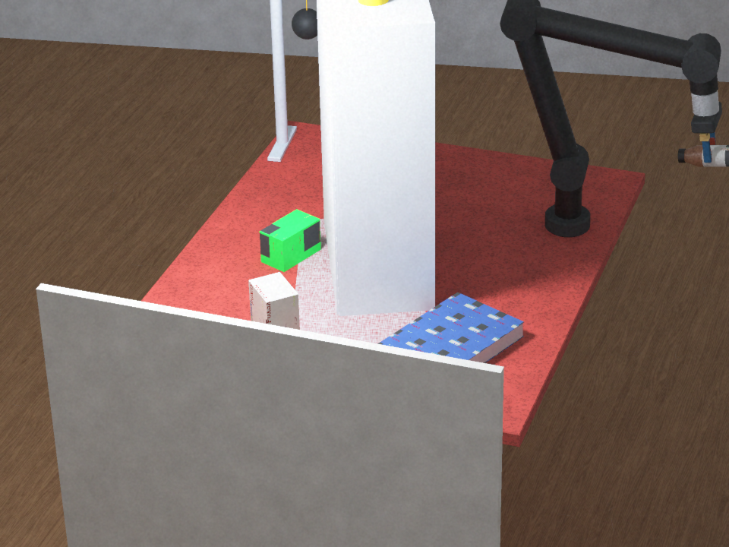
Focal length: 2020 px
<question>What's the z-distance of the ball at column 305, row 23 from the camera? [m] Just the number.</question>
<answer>4.48</answer>
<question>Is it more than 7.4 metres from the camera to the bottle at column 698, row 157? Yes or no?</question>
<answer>no</answer>
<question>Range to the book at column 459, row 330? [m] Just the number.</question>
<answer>3.95</answer>
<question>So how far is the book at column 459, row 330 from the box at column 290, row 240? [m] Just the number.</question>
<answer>0.45</answer>
